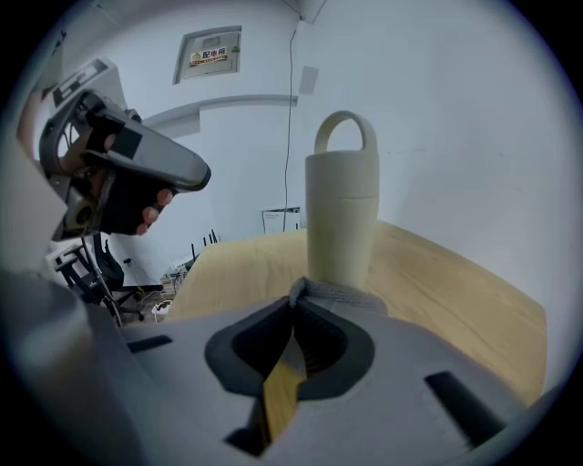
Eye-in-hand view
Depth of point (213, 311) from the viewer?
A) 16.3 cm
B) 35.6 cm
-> A) 16.3 cm
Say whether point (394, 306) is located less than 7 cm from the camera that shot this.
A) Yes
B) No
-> B) No
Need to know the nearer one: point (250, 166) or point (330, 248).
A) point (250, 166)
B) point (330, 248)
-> B) point (330, 248)
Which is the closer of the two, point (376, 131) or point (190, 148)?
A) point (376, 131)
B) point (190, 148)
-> A) point (376, 131)
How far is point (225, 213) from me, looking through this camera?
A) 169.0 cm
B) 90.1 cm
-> B) 90.1 cm
